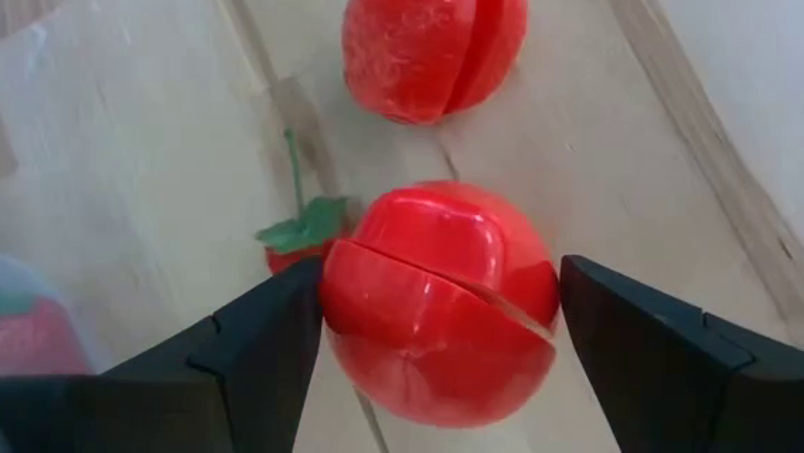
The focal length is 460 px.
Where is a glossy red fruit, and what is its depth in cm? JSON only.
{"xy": [439, 288], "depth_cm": 9.1}
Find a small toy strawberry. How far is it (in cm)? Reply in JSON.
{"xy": [297, 239], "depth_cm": 13.1}
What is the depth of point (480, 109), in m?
0.142
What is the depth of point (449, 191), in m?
0.108
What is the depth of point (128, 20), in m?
0.163
